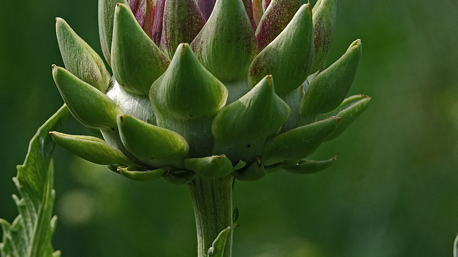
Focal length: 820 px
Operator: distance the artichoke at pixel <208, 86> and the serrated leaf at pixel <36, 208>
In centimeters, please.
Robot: about 10.8 cm
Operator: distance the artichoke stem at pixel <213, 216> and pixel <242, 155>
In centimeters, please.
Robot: about 2.9 cm
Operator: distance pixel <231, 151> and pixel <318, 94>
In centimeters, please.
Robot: about 3.3 cm
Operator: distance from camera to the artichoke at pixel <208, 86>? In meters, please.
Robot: about 0.240 m
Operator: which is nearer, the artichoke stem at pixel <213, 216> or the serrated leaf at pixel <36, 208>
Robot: the artichoke stem
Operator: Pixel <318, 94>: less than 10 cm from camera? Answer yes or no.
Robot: no
